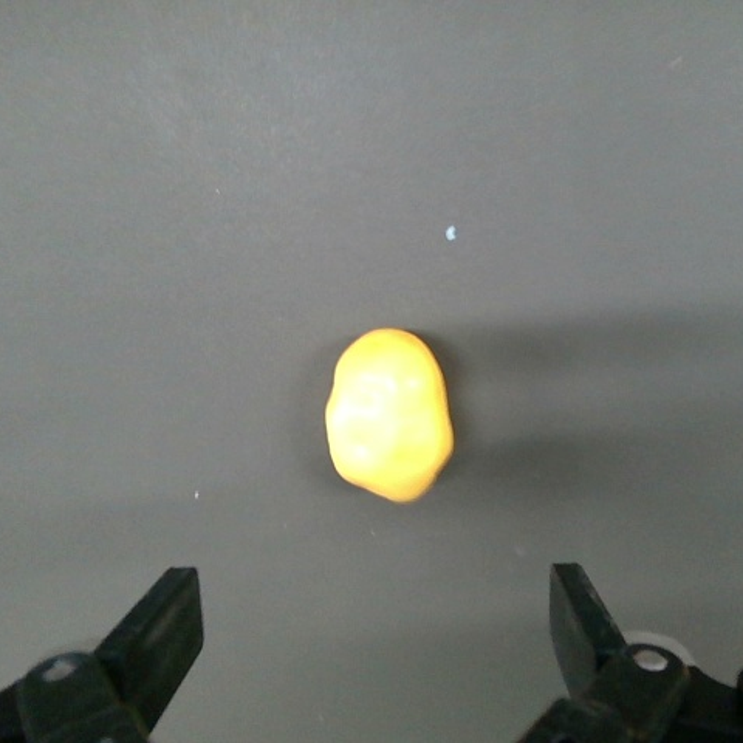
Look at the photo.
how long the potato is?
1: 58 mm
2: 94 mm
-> 2
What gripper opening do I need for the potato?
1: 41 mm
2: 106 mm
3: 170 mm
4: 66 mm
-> 4
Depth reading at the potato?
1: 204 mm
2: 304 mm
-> 2
